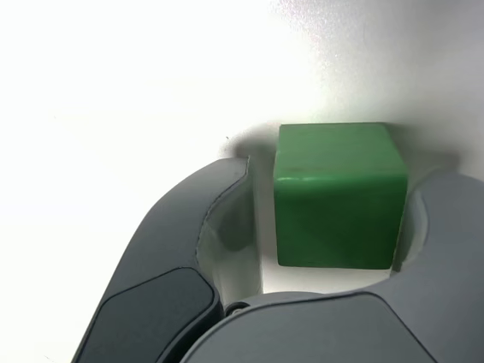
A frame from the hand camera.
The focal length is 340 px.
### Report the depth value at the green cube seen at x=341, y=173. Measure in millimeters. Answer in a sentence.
Along the camera's viewing axis, the green cube seen at x=341, y=173 is 98 mm out.

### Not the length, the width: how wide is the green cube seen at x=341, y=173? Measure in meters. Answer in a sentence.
The span of the green cube seen at x=341, y=173 from edge to edge is 0.038 m.

